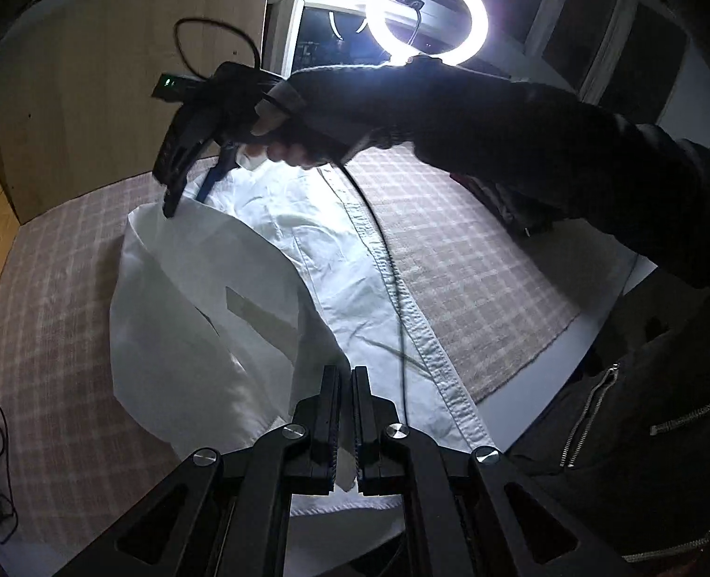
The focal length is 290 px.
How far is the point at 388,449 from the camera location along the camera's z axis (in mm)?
73

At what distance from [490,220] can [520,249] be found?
0.087 metres

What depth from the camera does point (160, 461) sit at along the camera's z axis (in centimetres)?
17.9

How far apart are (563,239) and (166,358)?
0.837 m

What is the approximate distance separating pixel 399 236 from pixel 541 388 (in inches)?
12.10

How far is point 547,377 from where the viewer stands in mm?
334

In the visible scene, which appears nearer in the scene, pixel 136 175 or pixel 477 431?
pixel 477 431

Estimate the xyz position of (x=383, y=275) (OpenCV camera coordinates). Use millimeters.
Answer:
(36, -17, 368)

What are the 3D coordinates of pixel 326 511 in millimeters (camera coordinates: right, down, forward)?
(-24, 194, 197)

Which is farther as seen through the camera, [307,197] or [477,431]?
[307,197]

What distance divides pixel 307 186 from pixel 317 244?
134 mm

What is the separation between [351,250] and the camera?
0.380 m

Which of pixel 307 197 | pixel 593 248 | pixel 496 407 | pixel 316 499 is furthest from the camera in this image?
pixel 593 248

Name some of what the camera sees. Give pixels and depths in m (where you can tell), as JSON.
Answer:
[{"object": "white shirt", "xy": [201, 318]}, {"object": "checked rug", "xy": [468, 272], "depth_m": 0.420}]

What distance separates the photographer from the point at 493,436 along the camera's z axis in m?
0.269

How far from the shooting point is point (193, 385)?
228 millimetres

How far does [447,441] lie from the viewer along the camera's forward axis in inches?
10.01

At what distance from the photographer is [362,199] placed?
0.462 m
